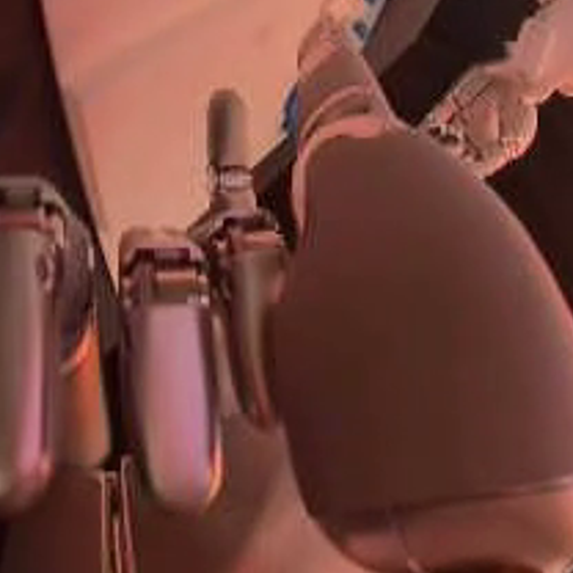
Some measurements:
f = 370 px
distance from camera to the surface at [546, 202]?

Somewhere near 1261 millimetres.

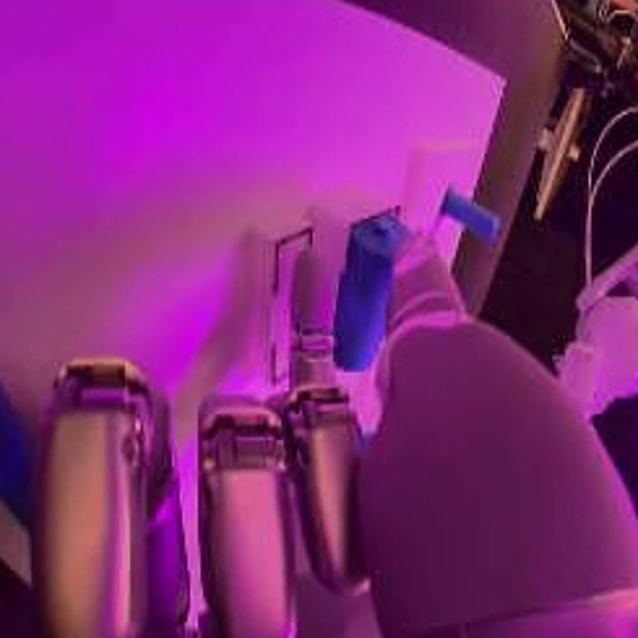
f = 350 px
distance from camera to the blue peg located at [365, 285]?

Somewhere near 148 millimetres.

